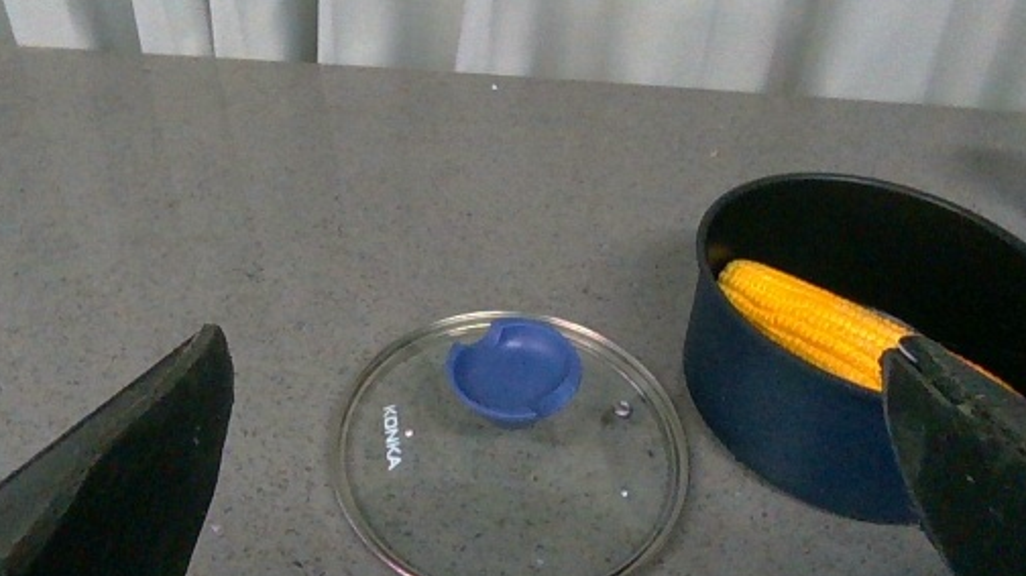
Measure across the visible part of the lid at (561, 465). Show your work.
Real span ≈ 16.3 cm
Edges: (339, 442), (687, 479)
Span in pixels = √((687 - 339)² + (479 - 442)²) = 350 px
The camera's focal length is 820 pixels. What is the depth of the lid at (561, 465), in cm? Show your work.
Distance from the camera = focal length · real span / span in pixels = 820 · 16.3 / 350 = 38.2 cm
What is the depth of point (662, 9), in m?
0.696
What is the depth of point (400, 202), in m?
0.570
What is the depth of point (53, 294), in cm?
47.9
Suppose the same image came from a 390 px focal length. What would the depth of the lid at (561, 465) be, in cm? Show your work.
Distance from the camera = focal length · real span / span in pixels = 390 · 16.3 / 350 = 18.2 cm
